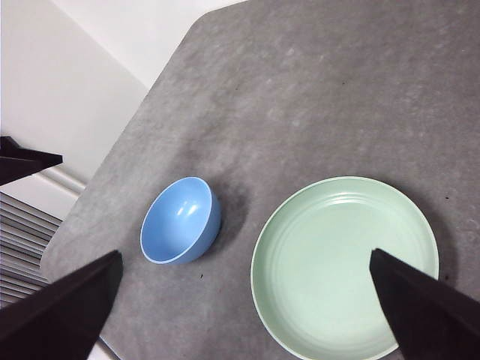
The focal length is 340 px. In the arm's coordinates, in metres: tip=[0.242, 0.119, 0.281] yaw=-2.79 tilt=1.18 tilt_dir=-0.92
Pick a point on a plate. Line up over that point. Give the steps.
Plate: at (345, 265)
Going straight down, the gripper lands: below the picture
Offset right in the picture ~ -0.041 m
Offset up in the picture ~ 0.112 m
Picture right, in the arm's axes = (cos(yaw), sin(yaw)) = (cos(-2.79), sin(-2.79)) = (-0.939, -0.344)
Picture up, in the arm's axes = (-sin(yaw), cos(yaw)) = (0.344, -0.939)
Move = offset right * picture right + offset up * picture up = -0.041 * (-0.939, -0.344) + 0.112 * (0.344, -0.939) = (0.077, -0.091) m
New position = tip + move = (0.242, 0.119) + (0.077, -0.091) = (0.319, 0.028) m
Distance to move = sqrt(0.077**2 + (-0.091)**2) = 0.119 m
Lined up already (within 0.02 m)? 0.119 >= 0.02, so no
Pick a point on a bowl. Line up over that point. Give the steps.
Bowl: at (181, 219)
Going straight down, the gripper lands: below the picture
Offset right in the picture ~ -0.278 m
Offset up in the picture ~ 0.247 m
Picture right, in the arm's axes = (cos(yaw), sin(yaw)) = (cos(-2.79), sin(-2.79)) = (-0.939, -0.344)
Picture up, in the arm's axes = (-sin(yaw), cos(yaw)) = (0.344, -0.939)
Move = offset right * picture right + offset up * picture up = -0.278 * (-0.939, -0.344) + 0.247 * (0.344, -0.939) = (0.346, -0.136) m
New position = tip + move = (0.242, 0.119) + (0.346, -0.136) = (0.588, -0.017) m
Distance to move = sqrt(0.346**2 + (-0.136)**2) = 0.372 m
Lined up already (within 0.02 m)? 0.372 >= 0.02, so no
